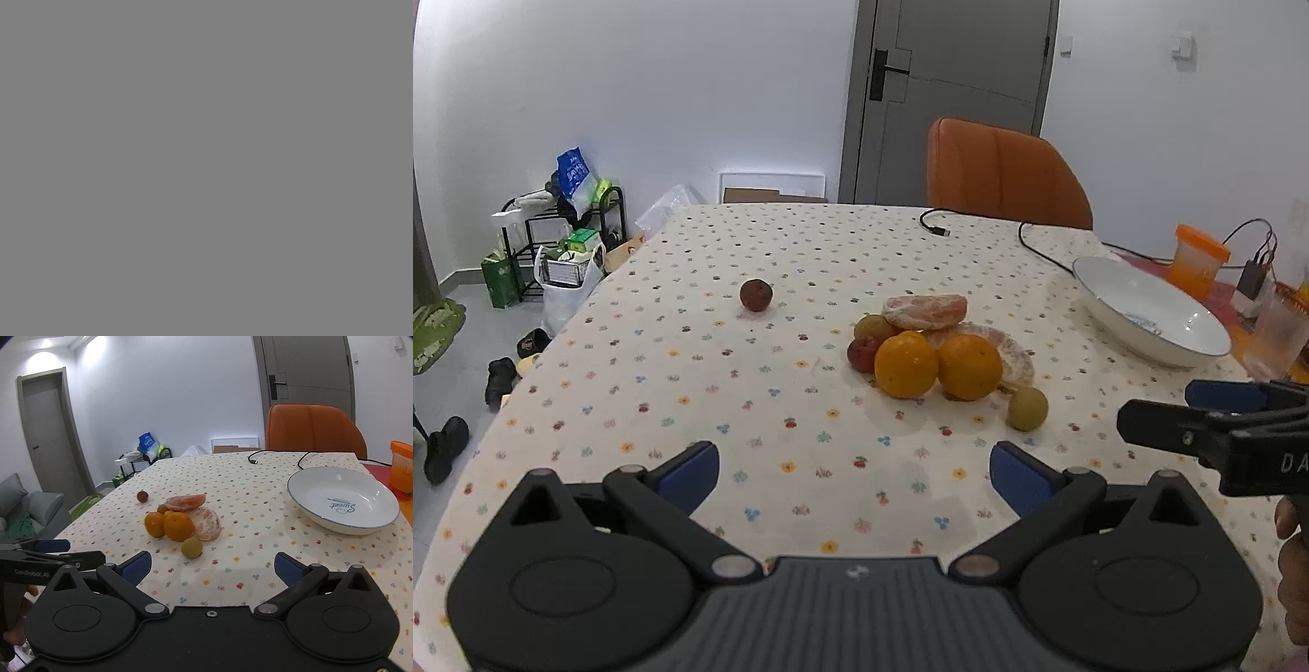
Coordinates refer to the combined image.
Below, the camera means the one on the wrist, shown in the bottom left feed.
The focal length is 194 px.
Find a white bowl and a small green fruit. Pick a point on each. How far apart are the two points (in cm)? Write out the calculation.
White bowl: pixel (343, 501), depth ≈ 28.8 cm
Small green fruit: pixel (191, 548), depth ≈ 23.8 cm
Gap in the image plane ≈ 26.8 cm
Depth gap = 28.8 - 23.8 = 5.0 cm
Total distance = sqrt(gap in the image plane^2 + depth gap^2) = sqrt(26.8^2 + 5.0^2) = 27.3 cm
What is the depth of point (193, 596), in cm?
19.2
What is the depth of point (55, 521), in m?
1.215
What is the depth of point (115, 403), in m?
1.882
